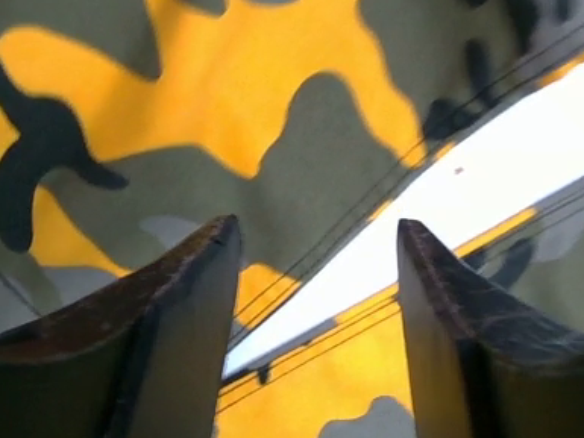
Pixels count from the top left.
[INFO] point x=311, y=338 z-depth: 270 mm
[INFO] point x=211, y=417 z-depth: 130 mm
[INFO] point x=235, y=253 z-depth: 153 mm
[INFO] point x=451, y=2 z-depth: 242 mm
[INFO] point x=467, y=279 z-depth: 100 mm
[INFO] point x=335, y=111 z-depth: 246 mm
